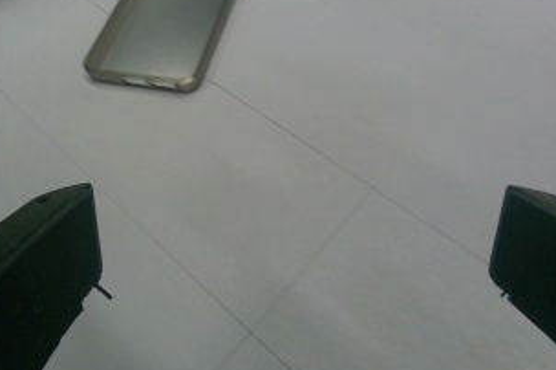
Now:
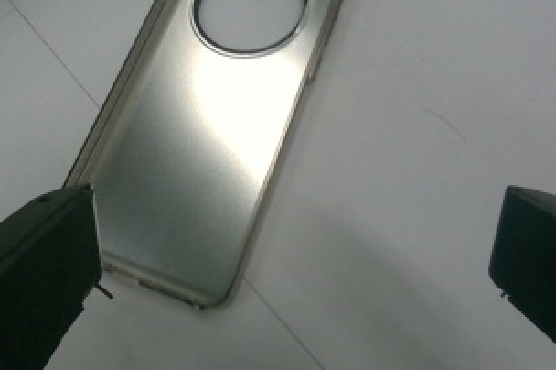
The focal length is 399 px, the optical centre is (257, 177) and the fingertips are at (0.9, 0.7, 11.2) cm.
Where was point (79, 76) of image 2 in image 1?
[95, 1]
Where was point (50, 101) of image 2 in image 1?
[77, 16]
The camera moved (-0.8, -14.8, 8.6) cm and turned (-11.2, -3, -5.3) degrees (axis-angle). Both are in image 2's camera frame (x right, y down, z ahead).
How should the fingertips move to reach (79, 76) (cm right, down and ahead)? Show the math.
In image 1: (95, 1)
Lens distortion: small
With the camera's turn undone = (95, 1) rotated by (11.2, 3, 5.3) degrees = (124, -113)
Disparity in y = -113 - 76 = -189 px
Pixels from centre = -113 - 177 = -290 px
Depth = (focal length · move down - pixels from centre · move ahead) / disparity = (399 · (-14.8) - (-290) · 8.6) / (-189) = (-5905.2 - (-2494)) / (-189) = -3411.2 / (-189) = 18.0 cm
Right of the camera = (x - centre x) · depth / focal length = (79 - 257) · 18.0 / 399 = -8.0 cm
Down from the camera = (y - centre y) · depth / focal length = (76 - 177) · 18.0 / 399 = -4.6 cm
From the fingertips = (right, down, depth) - fingertips = (-8.0, -4.6, 18.0) - (0.9, 0.7, 11.2) = (-8.9, -5.3, 6.8) cm
Between the fingers? no
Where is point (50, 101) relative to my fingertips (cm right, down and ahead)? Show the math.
In image 1: (77, 16)
Lens distortion: small
With the camera's turn undone = (77, 16) rotated by (11.2, 3, 5.3) degrees = (104, -96)
Disparity in y = -96 - 101 = -197 px
Pixels from centre = -96 - 177 = -273 px
Depth = (focal length · move down - pixels from centre · move ahead) / disparity = (399 · (-14.8) - (-273) · 8.6) / (-197) = (-5905.2 - (-2347.8)) / (-197) = -3557.4 / (-197) = 18.1 cm
Right of the camera = (x - centre x) · depth / focal length = (50 - 257) · 18.1 / 399 = -9.4 cm
Down from the camera = (y - centre y) · depth / focal length = (101 - 177) · 18.1 / 399 = -3.4 cm
From the fingertips = (right, down, depth) - fingertips = (-9.4, -3.4, 18.1) - (0.9, 0.7, 11.2) = (-10.3, -4.1, 6.9) cm
Between the fingers? no
